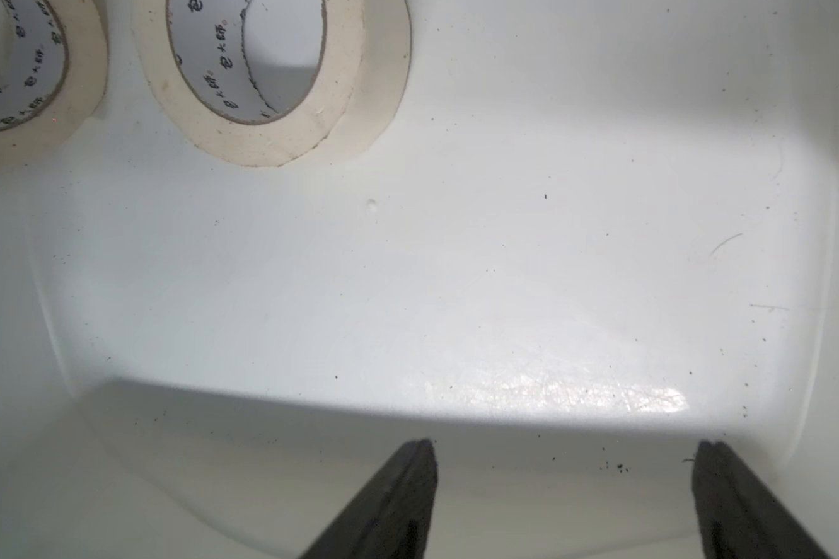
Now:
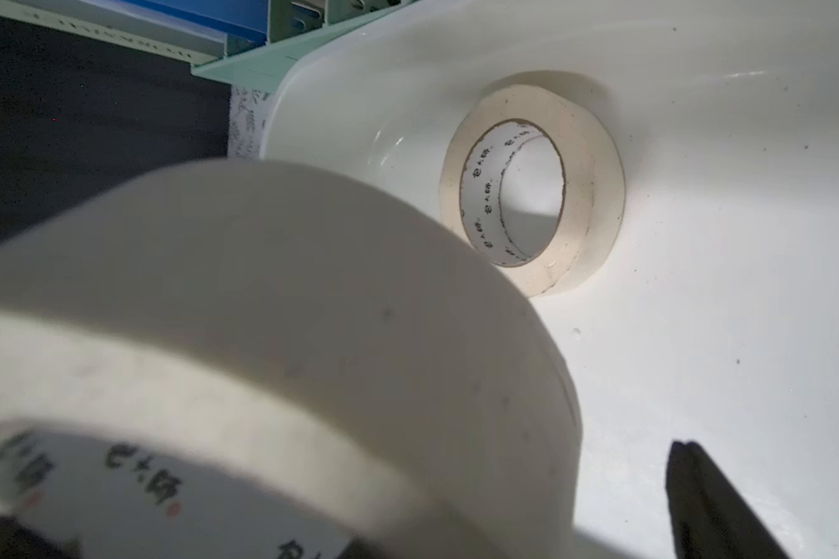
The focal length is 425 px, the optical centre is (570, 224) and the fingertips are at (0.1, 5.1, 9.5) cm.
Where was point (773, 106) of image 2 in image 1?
out of view
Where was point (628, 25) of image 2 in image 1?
out of view
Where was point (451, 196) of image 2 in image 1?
[154, 34]
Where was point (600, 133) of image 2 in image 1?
out of view
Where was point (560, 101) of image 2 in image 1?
out of view
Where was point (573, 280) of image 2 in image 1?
[354, 134]
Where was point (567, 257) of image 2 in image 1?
[339, 97]
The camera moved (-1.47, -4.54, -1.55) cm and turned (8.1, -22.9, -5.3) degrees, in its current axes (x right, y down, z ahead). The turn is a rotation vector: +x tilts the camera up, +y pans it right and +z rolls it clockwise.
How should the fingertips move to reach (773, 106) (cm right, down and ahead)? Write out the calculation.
Same point in image 1: out of view, so can't triangulate
Estimated depth ≈ 20.6 cm
Right of the camera ≈ 9.9 cm
Down from the camera ≈ -5.3 cm
From the fingertips = (right, down, depth) − fingertips = (9.9, -5.3, 20.6) − (0.1, 5.1, 9.5) = (9.8, -10.4, 11.1) cm
Would closing now pinch that exact spot? no
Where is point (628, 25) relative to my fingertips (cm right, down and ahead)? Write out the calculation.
Same point in image 1: out of view, so can't triangulate
Estimated depth ≈ 20.3 cm
Right of the camera ≈ 2.8 cm
Down from the camera ≈ -8.9 cm
From the fingertips = (right, down, depth) − fingertips = (2.8, -8.9, 20.3) − (0.1, 5.1, 9.5) = (2.7, -14.0, 10.8) cm
Would closing now pinch that exact spot? no
